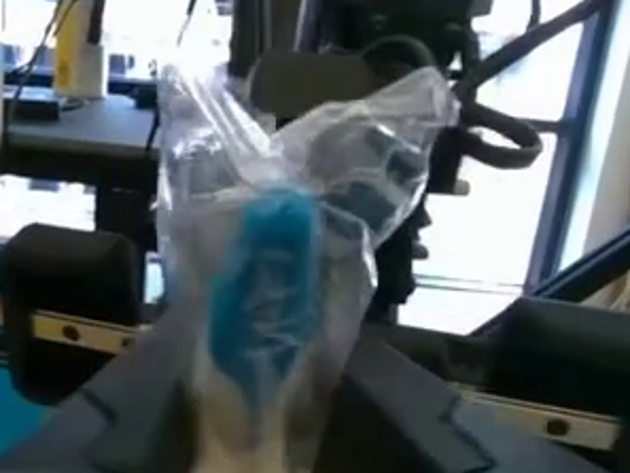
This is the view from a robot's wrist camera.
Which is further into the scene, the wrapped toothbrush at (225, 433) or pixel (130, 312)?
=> Pixel (130, 312).
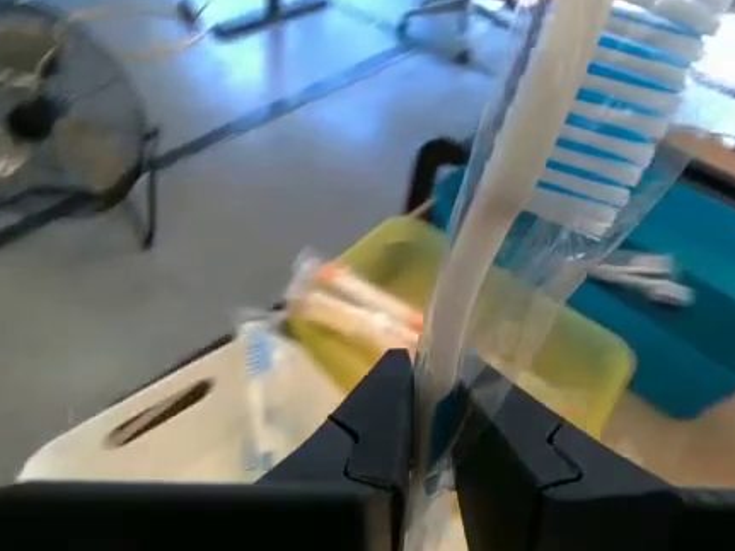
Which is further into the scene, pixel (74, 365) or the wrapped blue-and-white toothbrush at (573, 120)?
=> Pixel (74, 365).
